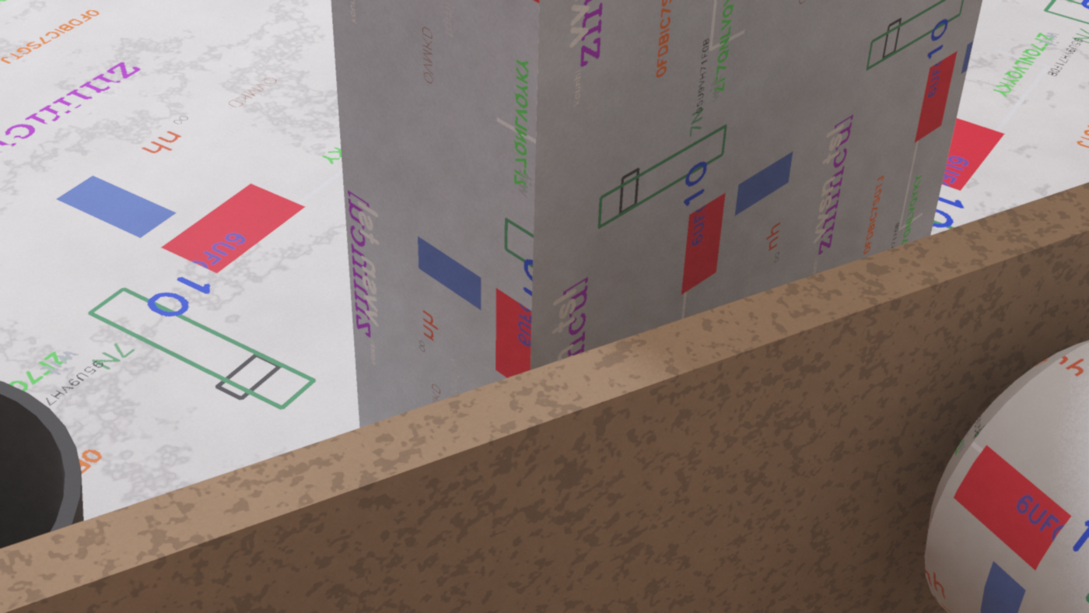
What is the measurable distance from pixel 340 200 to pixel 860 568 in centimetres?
24.1

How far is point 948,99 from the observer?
0.445m

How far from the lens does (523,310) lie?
0.345m

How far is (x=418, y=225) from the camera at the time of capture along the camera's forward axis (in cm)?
36.1

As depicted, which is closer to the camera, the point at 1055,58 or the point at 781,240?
the point at 781,240

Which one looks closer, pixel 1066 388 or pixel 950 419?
pixel 1066 388

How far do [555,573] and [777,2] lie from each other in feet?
0.458

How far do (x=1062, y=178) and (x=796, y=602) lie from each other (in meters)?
0.258

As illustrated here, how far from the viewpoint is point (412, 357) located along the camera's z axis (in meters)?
0.389

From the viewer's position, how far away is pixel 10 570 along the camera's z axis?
0.807 feet

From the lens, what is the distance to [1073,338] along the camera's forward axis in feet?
1.127

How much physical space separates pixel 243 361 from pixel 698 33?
0.623 feet

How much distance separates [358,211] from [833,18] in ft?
0.399

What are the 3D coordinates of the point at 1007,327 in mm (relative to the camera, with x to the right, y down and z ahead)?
(95, 4, 328)

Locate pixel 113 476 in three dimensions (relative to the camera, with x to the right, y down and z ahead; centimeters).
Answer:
(-11.6, 4.6, 42.8)

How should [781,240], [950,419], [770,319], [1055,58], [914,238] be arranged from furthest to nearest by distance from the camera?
[1055,58], [914,238], [781,240], [950,419], [770,319]

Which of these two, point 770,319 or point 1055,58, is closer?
point 770,319

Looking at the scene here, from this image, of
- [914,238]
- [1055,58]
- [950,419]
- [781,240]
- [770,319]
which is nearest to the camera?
[770,319]

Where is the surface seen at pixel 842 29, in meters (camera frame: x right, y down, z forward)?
(0.071, -0.067, 0.383)

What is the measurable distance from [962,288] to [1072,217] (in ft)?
0.107

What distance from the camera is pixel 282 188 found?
0.534 m

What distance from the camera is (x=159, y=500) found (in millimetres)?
258

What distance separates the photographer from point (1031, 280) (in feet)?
1.058
